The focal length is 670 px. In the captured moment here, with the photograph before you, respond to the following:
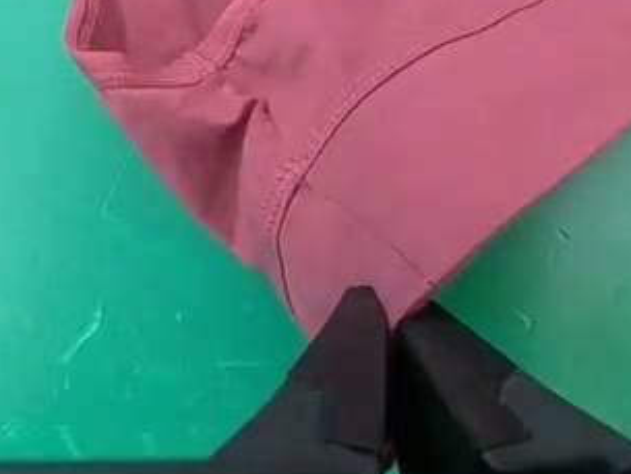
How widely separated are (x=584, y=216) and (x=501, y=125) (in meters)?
0.041

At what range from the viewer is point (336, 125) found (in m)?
0.128

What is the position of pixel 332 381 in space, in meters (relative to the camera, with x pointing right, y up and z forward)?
(0.002, -0.015, 0.073)

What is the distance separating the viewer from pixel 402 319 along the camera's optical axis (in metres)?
0.091

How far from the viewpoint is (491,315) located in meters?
0.151

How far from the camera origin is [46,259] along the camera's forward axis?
6.83 inches

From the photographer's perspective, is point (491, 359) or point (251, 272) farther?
point (251, 272)

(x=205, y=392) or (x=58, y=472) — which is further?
(x=205, y=392)

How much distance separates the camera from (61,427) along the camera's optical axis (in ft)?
0.560

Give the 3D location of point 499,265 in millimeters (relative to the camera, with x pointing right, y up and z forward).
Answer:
(41, -6, 151)

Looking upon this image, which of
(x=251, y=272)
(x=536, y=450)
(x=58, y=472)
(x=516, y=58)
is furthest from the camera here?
(x=251, y=272)

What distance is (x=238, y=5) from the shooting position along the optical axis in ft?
0.483

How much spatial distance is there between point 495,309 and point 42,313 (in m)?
0.113

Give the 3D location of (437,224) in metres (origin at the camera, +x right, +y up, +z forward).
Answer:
(0.020, 0.002, 0.114)

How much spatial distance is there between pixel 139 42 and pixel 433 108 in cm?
7.1

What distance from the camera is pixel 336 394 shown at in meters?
0.070

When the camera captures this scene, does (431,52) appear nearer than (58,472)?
No

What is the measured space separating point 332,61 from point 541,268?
6.4cm

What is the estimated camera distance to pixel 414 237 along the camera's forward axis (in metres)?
0.114

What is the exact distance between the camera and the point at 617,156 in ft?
0.482

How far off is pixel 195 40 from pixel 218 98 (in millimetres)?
17

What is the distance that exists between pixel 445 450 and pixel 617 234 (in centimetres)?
9.5

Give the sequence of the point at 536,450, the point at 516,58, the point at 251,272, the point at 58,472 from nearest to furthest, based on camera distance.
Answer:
the point at 58,472 → the point at 536,450 → the point at 516,58 → the point at 251,272
